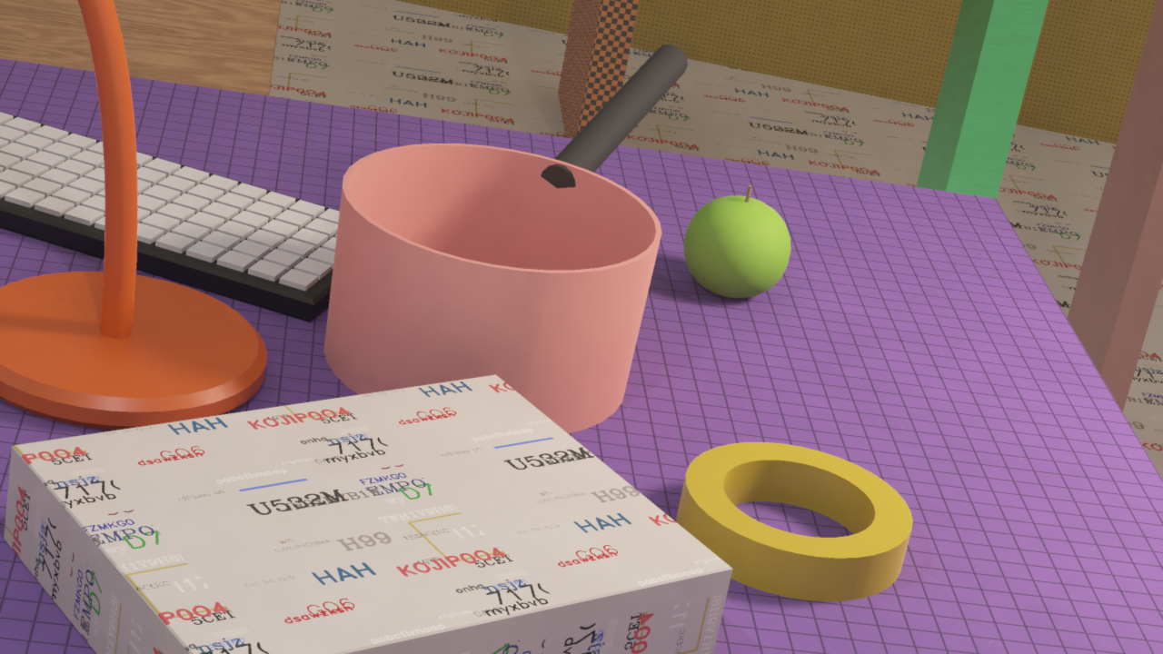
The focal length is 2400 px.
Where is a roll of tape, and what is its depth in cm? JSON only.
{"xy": [788, 552], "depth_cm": 112.1}
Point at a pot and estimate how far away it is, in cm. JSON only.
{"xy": [504, 221], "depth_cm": 135.2}
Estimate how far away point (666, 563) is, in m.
1.041
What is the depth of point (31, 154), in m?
1.420
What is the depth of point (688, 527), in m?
1.157
